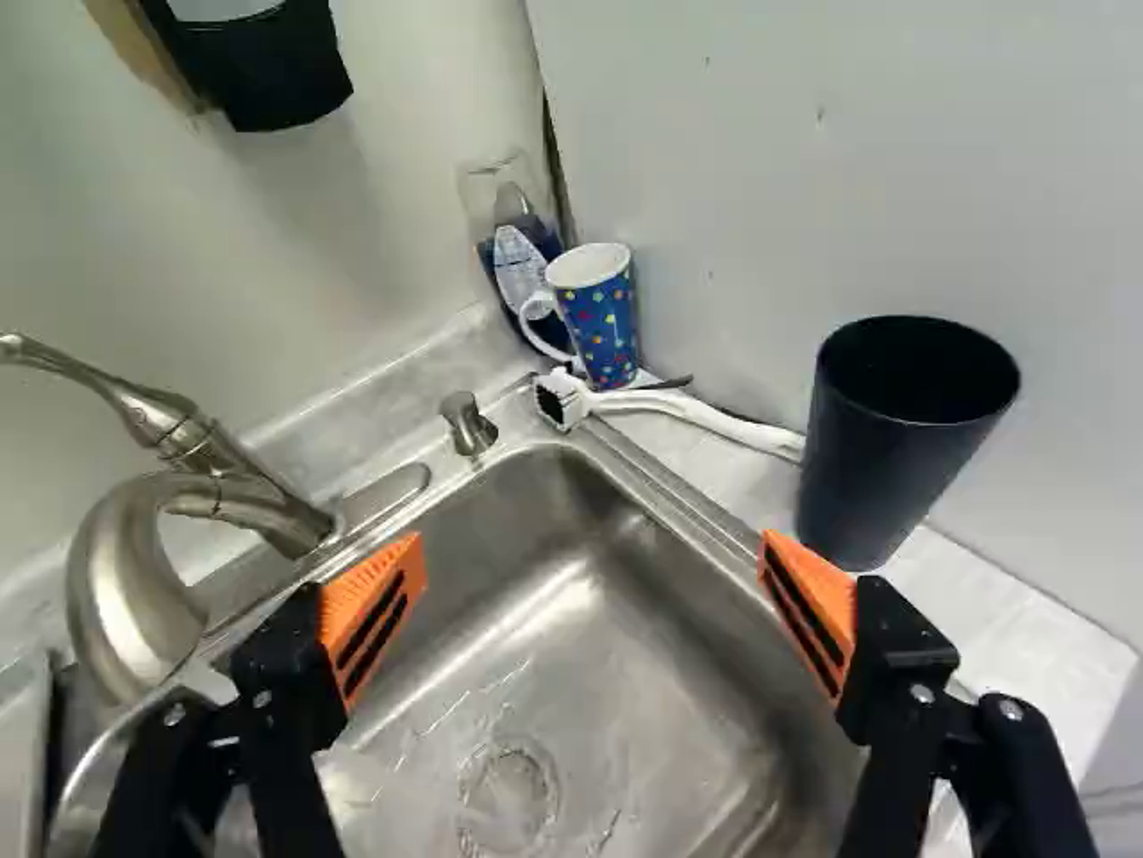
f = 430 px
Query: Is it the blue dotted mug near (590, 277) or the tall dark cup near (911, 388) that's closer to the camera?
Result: the tall dark cup
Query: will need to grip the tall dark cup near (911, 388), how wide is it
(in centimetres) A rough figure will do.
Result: ~9 cm
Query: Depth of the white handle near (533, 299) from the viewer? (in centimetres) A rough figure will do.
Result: ~44 cm
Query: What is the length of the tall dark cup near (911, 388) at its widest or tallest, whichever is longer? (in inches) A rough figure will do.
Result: ~6 in
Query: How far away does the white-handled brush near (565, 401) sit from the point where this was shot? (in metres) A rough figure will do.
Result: ~0.45 m
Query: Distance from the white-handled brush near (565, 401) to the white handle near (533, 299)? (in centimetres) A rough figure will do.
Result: ~11 cm
